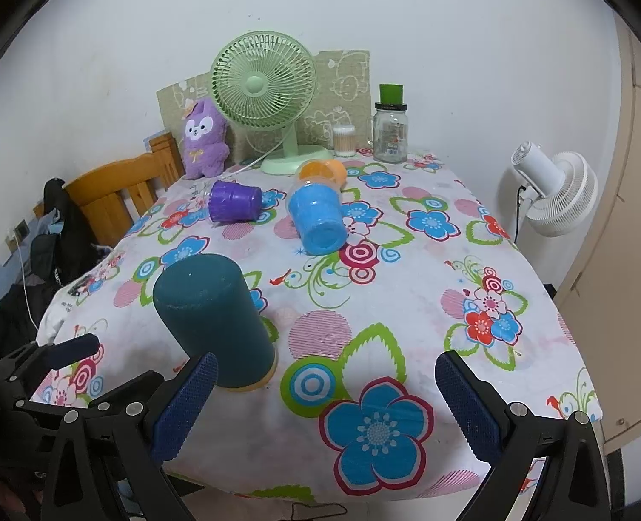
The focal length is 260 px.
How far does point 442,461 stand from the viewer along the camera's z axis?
132 millimetres

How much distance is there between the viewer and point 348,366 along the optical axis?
0.683 ft

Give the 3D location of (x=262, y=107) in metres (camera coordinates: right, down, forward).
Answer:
(-0.112, -0.296, 0.436)

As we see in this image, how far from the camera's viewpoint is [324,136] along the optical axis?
67.0 cm

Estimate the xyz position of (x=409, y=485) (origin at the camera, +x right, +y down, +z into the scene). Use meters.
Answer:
(0.061, 0.155, 0.124)

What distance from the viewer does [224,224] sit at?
415mm

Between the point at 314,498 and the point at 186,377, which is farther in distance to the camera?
the point at 314,498

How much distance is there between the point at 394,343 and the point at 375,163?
468 millimetres

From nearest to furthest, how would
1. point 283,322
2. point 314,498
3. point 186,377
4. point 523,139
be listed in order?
point 186,377 → point 314,498 → point 283,322 → point 523,139

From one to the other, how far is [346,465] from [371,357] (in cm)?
9.6

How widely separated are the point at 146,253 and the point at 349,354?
0.38 metres

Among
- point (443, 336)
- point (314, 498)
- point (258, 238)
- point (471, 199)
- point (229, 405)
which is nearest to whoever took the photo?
point (314, 498)

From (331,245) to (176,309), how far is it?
0.706ft

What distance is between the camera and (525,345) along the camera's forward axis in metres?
0.19

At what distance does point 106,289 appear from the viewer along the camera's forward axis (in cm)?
32.3

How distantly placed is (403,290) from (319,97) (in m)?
0.58

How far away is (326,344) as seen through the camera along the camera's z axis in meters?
0.23

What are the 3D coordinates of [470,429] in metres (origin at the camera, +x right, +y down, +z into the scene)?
(0.051, 0.057, 0.065)

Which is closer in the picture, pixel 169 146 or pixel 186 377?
pixel 186 377

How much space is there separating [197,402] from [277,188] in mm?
471

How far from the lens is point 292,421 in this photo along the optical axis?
174mm

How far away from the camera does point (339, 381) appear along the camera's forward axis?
198mm

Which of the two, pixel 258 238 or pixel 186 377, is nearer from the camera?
pixel 186 377
